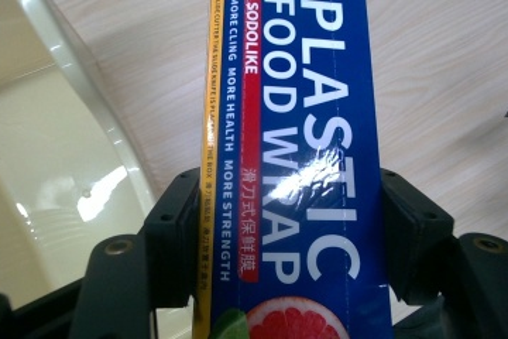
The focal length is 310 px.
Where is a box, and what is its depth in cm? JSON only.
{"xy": [291, 278], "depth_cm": 8.1}
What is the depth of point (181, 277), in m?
0.07
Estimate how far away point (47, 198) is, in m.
0.31
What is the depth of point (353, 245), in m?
0.09
